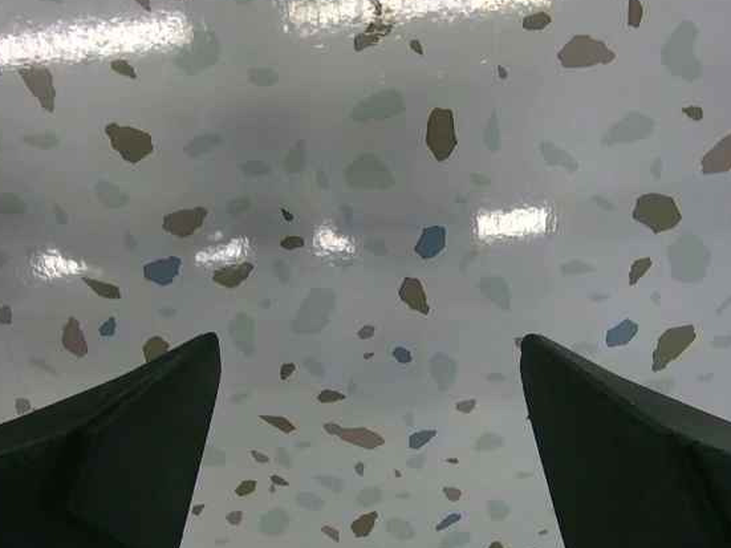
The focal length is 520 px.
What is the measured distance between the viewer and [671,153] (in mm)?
210

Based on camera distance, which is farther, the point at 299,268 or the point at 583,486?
the point at 299,268

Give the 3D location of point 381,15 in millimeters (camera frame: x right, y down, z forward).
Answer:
(6, -97, 197)

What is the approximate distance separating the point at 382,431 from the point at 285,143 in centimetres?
14.7

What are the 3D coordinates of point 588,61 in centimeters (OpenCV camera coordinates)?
(8.6, -8.2, 20.0)

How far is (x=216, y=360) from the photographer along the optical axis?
147mm

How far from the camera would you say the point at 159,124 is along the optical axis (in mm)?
214

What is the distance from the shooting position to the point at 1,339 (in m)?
0.25

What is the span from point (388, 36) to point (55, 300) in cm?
19.0

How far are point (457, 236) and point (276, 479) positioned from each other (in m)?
0.16

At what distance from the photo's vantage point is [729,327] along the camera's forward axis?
0.24 metres

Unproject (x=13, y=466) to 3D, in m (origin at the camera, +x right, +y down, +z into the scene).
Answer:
(-0.044, 0.024, 0.065)

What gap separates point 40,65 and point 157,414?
17.3 centimetres

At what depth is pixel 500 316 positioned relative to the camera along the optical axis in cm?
23.8

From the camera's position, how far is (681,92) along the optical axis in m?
0.20

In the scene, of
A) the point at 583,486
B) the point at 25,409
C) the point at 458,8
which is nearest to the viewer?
the point at 583,486

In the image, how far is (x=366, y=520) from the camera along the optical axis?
11.18 inches

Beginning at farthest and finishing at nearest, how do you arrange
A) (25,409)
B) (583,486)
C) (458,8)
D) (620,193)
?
(25,409)
(620,193)
(458,8)
(583,486)

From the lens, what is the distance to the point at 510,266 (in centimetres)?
23.0

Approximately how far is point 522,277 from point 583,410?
0.432 feet

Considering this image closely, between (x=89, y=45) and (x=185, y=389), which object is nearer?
(x=185, y=389)

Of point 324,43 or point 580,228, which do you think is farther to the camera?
point 580,228

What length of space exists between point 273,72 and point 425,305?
11.7cm
